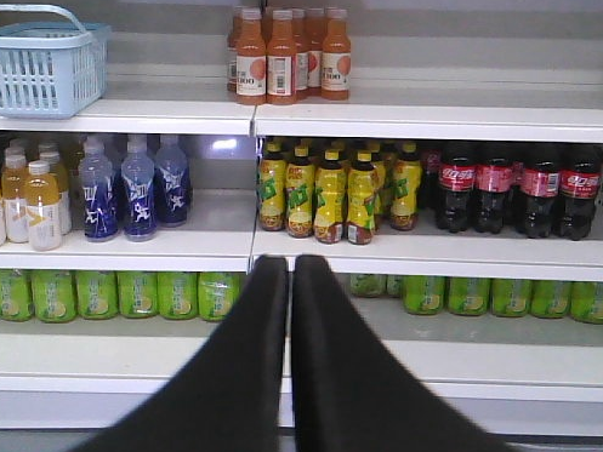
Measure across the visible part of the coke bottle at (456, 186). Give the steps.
Real span ≈ 7.0 cm
Endpoints: (439, 184), (472, 188)
Apparent span = √((472 - 439)² + (188 - 184)²) = 33 px
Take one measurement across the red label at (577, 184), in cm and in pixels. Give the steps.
Real span ≈ 7.8 cm
Endpoints: (561, 183), (598, 187)
Apparent span = √((598 - 561)² + (187 - 183)²) = 37 px
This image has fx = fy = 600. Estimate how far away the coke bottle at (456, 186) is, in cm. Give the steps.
Depth = focal length × real span / apparent span = 600 × 7.0 / 33 = 127.3 cm
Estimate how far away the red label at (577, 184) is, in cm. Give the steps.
Depth = focal length × real span / apparent span = 600 × 7.8 / 37 = 126.5 cm
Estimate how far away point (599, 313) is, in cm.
144.4
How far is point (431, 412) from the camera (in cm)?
6.8
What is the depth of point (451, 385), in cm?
126.0
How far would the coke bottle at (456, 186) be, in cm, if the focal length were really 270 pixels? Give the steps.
Depth = focal length × real span / apparent span = 270 × 7.0 / 33 = 57.3 cm
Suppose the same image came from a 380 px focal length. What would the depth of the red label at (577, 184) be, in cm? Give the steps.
Depth = focal length × real span / apparent span = 380 × 7.8 / 37 = 80.1 cm
